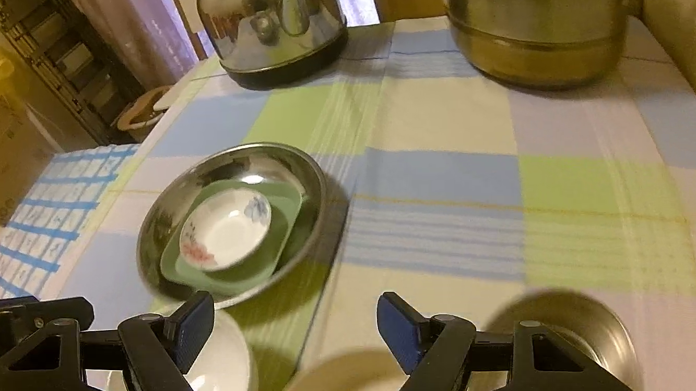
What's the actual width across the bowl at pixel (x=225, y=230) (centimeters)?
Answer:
Around 10.5 cm across.
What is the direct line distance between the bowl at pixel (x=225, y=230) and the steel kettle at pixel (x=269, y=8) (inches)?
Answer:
It comes to 12.7 in.
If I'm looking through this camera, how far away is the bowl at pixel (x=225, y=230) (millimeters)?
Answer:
That's 414 mm.
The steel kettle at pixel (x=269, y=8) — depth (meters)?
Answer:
The steel kettle at pixel (x=269, y=8) sits about 0.504 m away.
